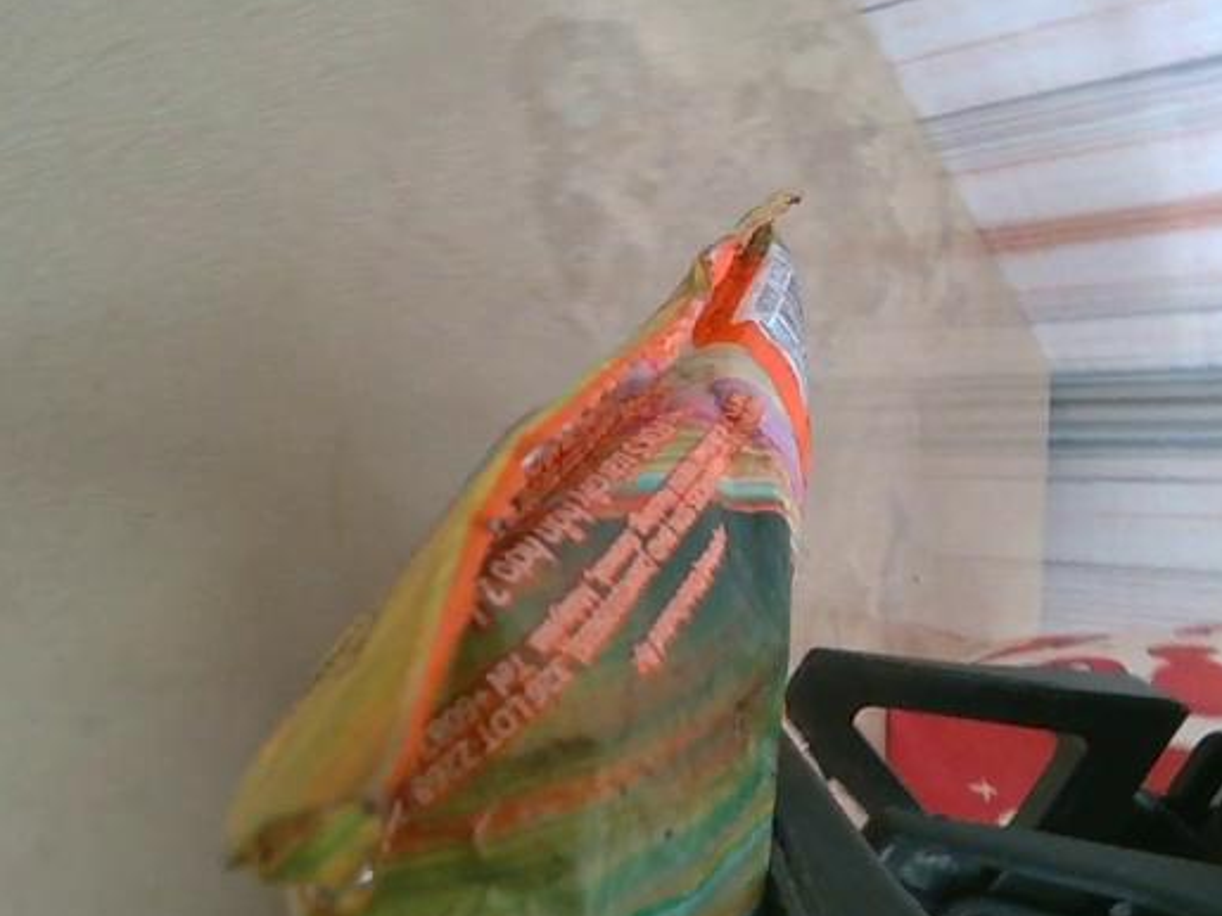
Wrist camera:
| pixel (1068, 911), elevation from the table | 4 inches |
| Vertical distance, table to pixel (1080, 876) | 4 inches |
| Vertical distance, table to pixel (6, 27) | 0 inches |
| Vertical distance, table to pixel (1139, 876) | 5 inches |
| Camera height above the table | 5 inches |
